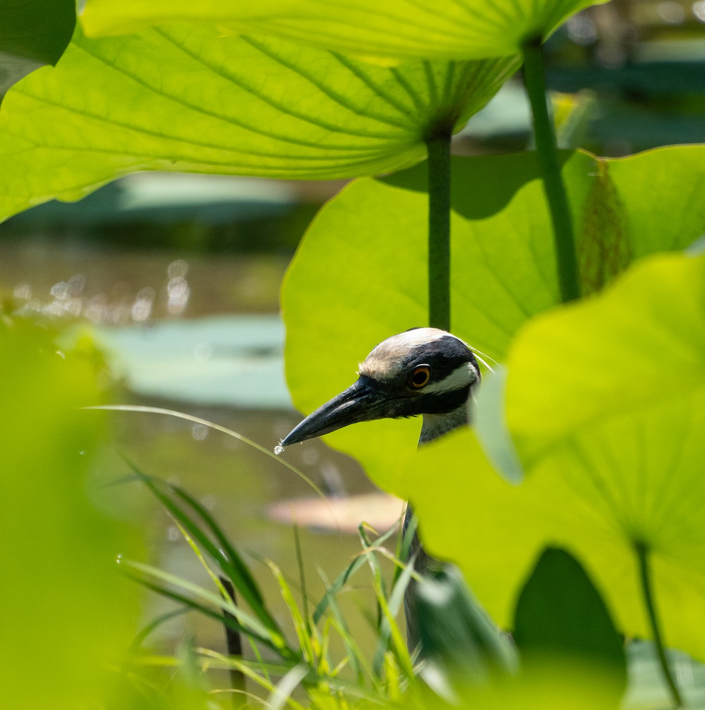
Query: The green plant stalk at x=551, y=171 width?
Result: 1.0 cm, roughly.
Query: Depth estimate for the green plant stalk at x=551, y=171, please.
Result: Depth: 81.5 cm.
